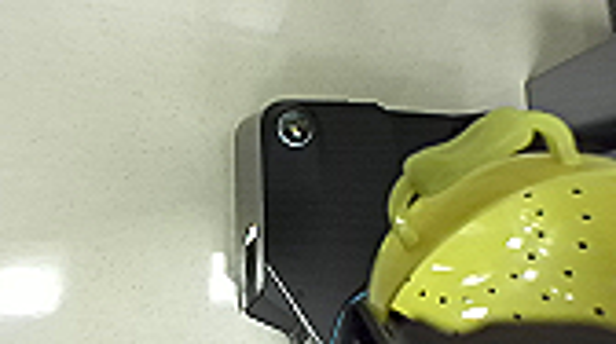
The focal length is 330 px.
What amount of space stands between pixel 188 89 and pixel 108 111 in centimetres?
18.3

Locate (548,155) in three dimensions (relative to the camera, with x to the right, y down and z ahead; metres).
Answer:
(0.101, -0.007, 0.139)

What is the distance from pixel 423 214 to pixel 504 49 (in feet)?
4.098

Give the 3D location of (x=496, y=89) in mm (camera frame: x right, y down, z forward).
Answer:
(616, -270, 1084)

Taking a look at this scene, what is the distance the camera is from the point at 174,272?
0.713 meters

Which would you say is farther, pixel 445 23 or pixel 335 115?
pixel 445 23

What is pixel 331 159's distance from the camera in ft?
1.708

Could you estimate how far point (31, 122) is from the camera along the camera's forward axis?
71.1cm

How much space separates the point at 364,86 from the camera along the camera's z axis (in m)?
0.948

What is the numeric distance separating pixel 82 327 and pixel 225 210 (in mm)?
355

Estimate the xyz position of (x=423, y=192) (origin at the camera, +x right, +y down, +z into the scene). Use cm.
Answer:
(5.0, 0.9, 14.5)

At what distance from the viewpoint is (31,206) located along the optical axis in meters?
0.676

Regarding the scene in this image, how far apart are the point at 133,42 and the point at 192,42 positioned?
0.134 metres

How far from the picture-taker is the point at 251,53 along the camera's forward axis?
87.3 centimetres

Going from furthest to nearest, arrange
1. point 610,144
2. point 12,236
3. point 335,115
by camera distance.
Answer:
1. point 610,144
2. point 12,236
3. point 335,115

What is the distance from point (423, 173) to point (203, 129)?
0.722m

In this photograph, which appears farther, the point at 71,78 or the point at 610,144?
the point at 610,144

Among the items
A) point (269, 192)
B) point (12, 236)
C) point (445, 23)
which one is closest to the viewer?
point (269, 192)

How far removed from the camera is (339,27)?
96.8cm

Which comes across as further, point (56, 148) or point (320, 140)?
point (56, 148)

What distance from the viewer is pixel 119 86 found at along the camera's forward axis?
2.522 feet

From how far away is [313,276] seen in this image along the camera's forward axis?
46.8 centimetres

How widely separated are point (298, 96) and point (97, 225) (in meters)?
0.552
